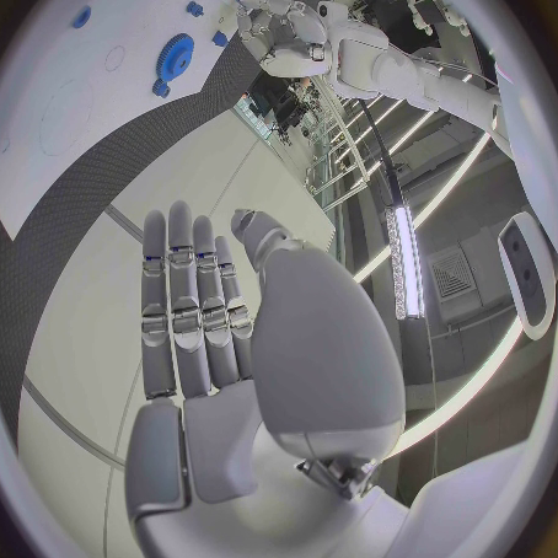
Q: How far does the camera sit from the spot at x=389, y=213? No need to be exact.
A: Approx. 0.61 m.
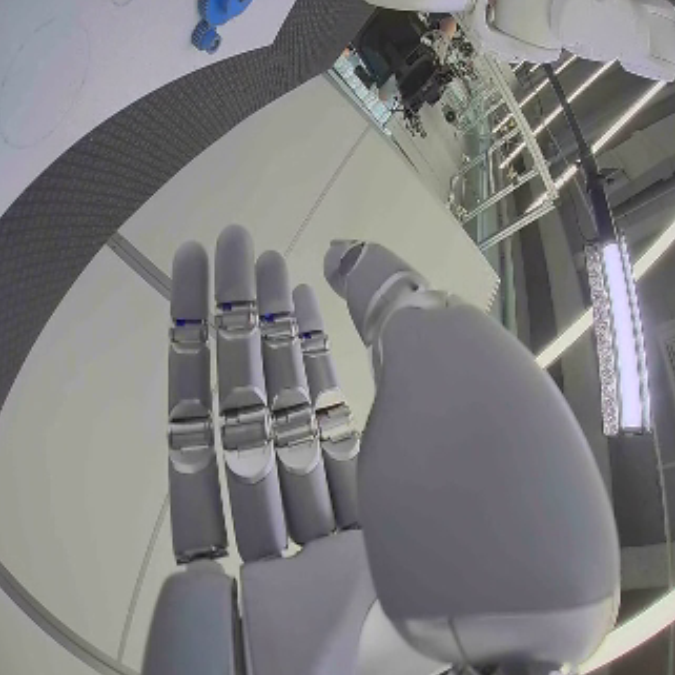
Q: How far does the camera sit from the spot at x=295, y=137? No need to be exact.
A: Approx. 1.18 m.
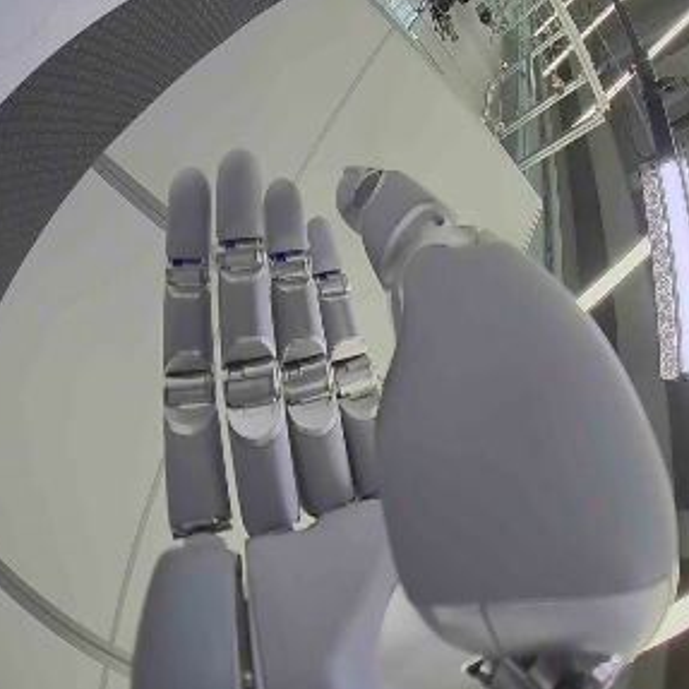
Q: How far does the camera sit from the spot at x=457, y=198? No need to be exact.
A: Approx. 1.44 m.
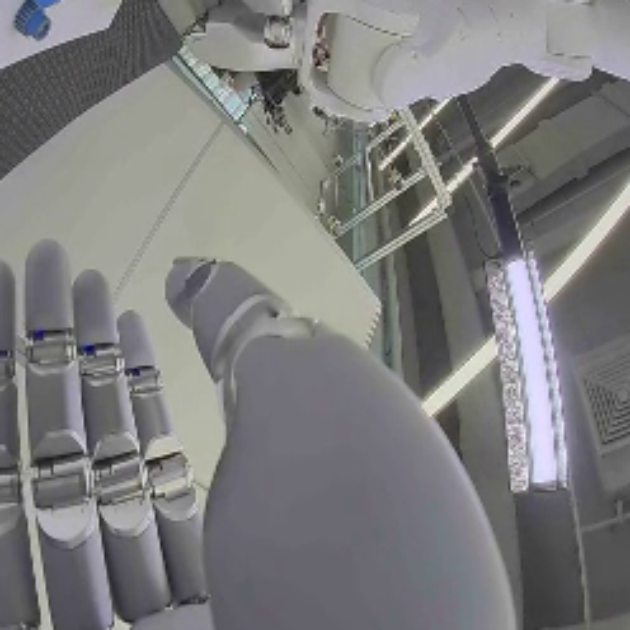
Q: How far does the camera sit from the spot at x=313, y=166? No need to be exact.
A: Approx. 3.94 m.
